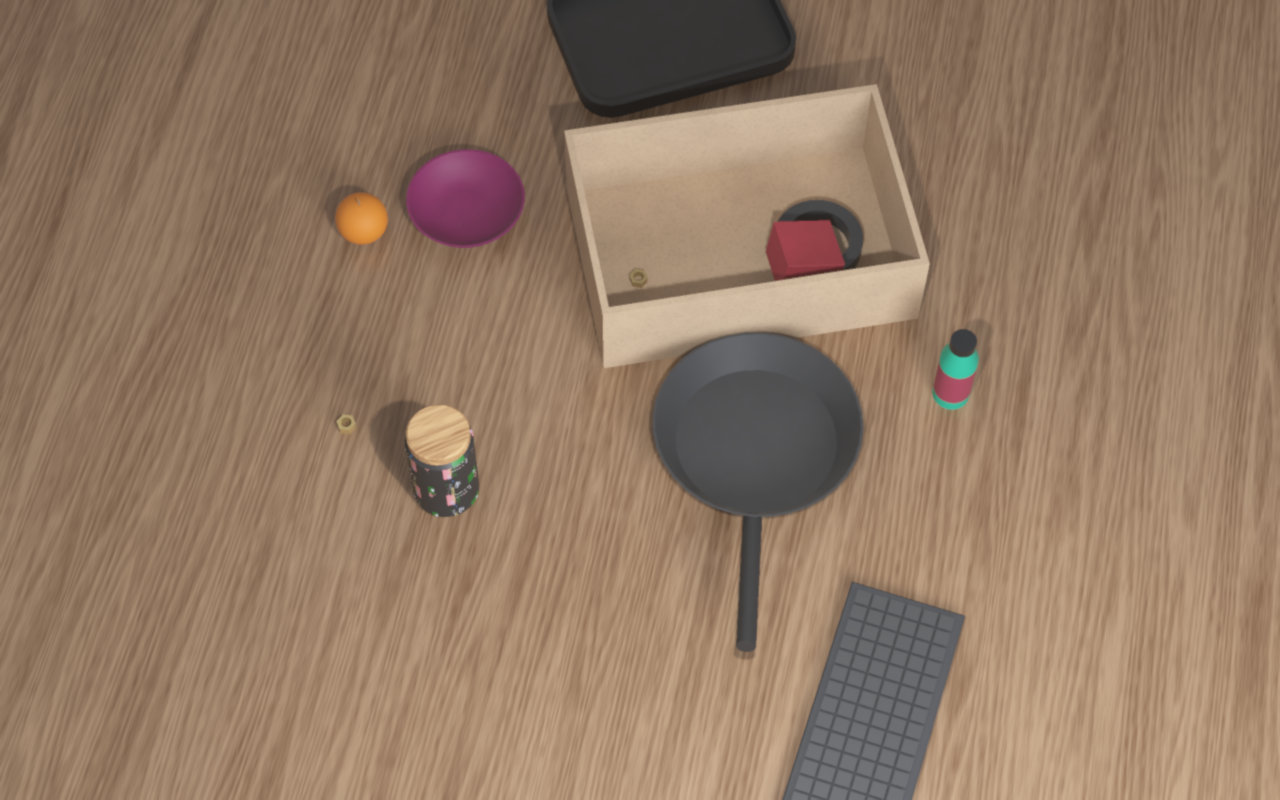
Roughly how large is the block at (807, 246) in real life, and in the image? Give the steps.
Real size ~ 8.3 cm
Edges: (766, 253), (836, 242)
Apparent size = sqrt((836 - 766)**2 + (253 - 242)**2) = 71 px
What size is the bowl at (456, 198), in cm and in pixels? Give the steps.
Real size ~ 14.3 cm
Edges: (406, 198), (524, 198)
Apparent size = 524 - 406 = 118 px
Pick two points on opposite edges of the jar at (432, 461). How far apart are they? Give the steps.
Real size ~ 7.2 cm
Edges: (409, 464), (475, 456)
Apparent size = sqrt((475 - 409)**2 + (464 - 456)**2) = 66 px
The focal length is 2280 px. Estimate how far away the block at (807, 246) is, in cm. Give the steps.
Distance = focal length * real size / apparent size = 2280 * 8.3 / 71 = 266.5 cm
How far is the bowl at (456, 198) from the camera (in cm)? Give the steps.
Distance = focal length * real size / apparent size = 2280 * 14.3 / 118 = 276.3 cm
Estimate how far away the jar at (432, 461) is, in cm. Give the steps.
Distance = focal length * real size / apparent size = 2280 * 7.2 / 66 = 248.7 cm
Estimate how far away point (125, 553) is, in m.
2.564
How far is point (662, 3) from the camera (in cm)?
295.0
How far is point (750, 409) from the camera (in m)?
2.654
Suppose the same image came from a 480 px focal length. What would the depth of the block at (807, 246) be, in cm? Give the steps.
Distance = focal length * real size / apparent size = 480 * 8.3 / 71 = 56.1 cm
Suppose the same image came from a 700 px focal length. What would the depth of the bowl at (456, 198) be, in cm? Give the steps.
Distance = focal length * real size / apparent size = 700 * 14.3 / 118 = 84.8 cm
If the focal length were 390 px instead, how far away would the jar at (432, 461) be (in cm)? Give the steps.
Distance = focal length * real size / apparent size = 390 * 7.2 / 66 = 42.5 cm
